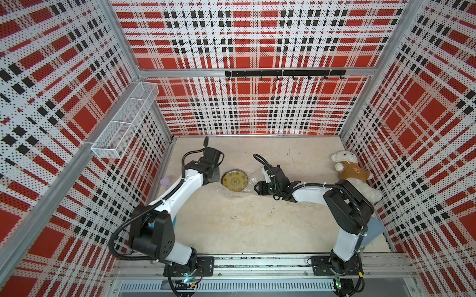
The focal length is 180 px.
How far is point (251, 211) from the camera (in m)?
0.908
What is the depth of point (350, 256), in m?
0.613
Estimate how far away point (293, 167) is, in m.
1.082
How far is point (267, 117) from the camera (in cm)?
118.5
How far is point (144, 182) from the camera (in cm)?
98.2
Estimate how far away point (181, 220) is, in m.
0.879
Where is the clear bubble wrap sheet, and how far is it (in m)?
(237, 211), 0.903 m
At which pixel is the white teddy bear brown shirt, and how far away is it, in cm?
(346, 162), 97.8 cm
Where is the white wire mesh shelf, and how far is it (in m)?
(132, 111), 0.815 m
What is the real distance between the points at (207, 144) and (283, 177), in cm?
34.1
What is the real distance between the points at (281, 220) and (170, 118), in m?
0.895
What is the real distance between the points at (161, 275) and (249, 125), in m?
0.928
